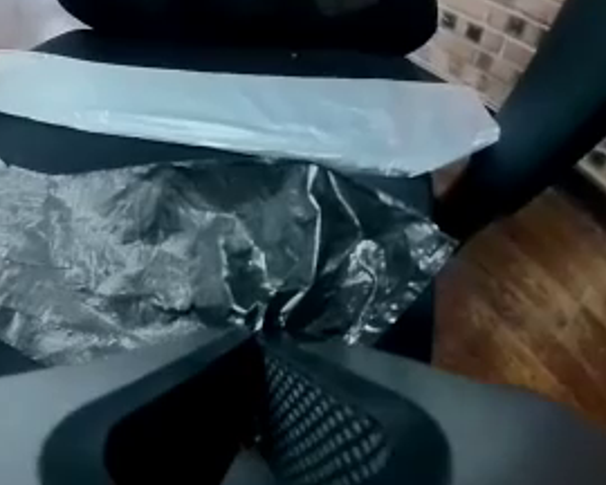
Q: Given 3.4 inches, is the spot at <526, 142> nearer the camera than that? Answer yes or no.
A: no
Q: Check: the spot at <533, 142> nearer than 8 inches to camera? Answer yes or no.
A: yes
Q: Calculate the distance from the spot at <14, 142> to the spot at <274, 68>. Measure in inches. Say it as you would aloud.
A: ten inches
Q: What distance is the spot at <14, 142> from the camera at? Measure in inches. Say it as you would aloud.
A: eight inches
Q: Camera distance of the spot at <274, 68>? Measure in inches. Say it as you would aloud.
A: eleven inches
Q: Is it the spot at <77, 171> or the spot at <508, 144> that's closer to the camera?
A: the spot at <508, 144>
